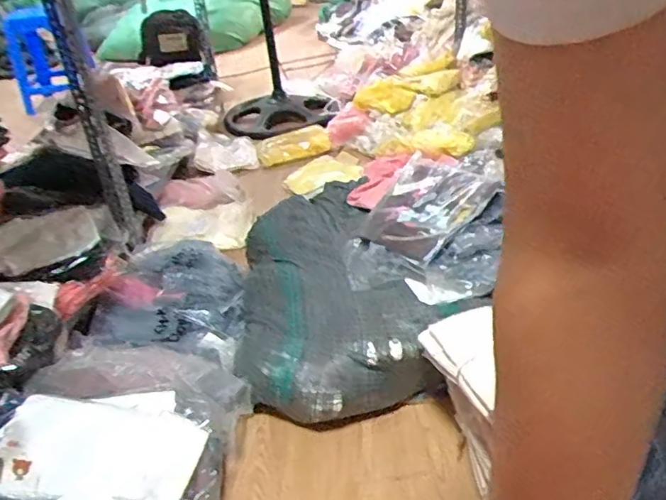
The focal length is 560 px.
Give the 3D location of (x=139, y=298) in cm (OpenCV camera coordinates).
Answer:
(-41.1, 10.3, 119.8)

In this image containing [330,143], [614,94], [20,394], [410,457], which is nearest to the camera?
[614,94]

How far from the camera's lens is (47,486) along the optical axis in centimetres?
73.9

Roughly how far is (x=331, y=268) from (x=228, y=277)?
0.27 m

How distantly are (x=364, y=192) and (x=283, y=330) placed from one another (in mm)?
480

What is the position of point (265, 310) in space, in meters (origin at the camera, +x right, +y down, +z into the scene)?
(-0.130, 0.116, 1.092)

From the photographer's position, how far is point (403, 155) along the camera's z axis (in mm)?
1478

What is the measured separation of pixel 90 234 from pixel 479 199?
831 millimetres

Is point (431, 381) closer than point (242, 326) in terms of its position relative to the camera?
Yes

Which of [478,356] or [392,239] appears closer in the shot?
[478,356]

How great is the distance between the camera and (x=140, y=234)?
1439mm

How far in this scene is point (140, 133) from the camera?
1742mm

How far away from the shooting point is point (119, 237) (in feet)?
4.42

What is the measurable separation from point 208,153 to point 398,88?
712 mm

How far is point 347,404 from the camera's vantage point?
3.086 feet

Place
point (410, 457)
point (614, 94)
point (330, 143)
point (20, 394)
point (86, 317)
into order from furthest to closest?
point (330, 143), point (86, 317), point (410, 457), point (20, 394), point (614, 94)

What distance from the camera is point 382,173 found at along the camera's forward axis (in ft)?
4.75

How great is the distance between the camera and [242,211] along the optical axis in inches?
63.56

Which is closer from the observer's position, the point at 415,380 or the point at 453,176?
the point at 415,380

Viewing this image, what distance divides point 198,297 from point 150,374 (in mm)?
334

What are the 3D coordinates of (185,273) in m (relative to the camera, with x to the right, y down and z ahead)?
(-0.331, 0.052, 1.267)

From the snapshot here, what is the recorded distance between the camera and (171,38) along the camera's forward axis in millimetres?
2386

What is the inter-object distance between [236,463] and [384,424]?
265 mm
